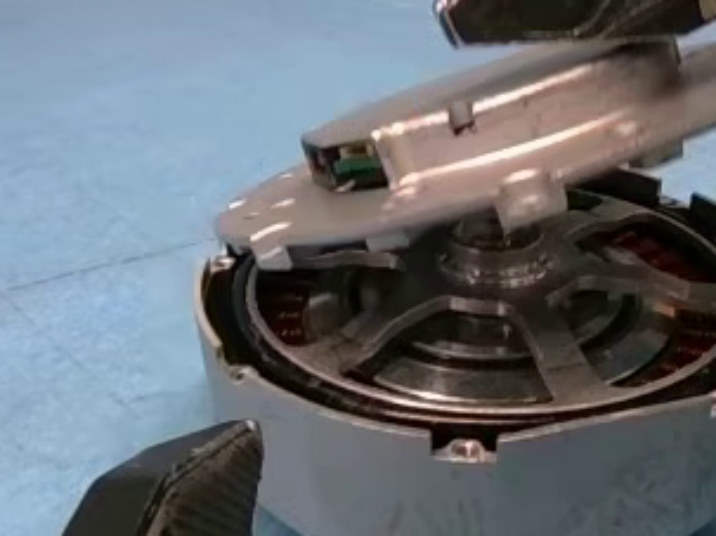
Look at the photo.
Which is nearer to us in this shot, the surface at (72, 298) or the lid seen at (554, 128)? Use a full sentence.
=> Out of the surface at (72, 298) and the lid seen at (554, 128), closest to the camera is the lid seen at (554, 128).
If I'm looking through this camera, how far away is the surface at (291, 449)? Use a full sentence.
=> The camera sees the surface at (291, 449) at a depth of 121 mm.
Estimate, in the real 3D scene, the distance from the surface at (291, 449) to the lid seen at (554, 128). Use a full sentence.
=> The estimated distance from the lid seen at (554, 128) to the surface at (291, 449) is 52 mm.
